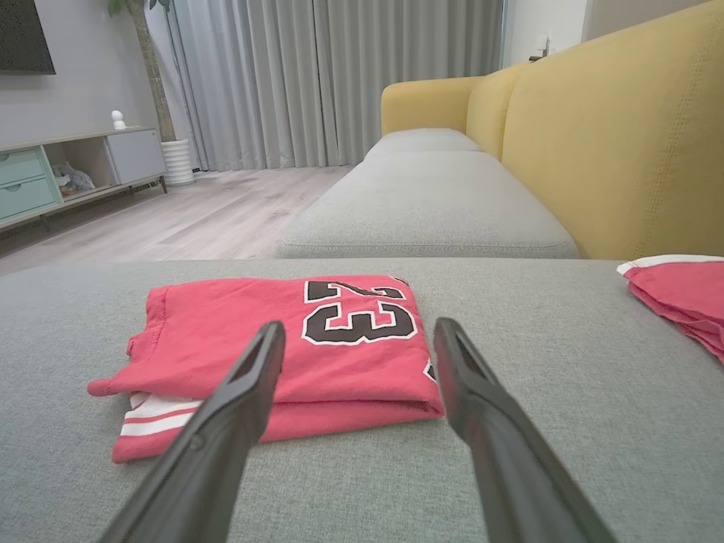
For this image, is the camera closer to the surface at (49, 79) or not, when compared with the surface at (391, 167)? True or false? false
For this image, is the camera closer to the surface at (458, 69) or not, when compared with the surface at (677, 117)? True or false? false
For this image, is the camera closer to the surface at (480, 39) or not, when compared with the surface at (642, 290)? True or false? false
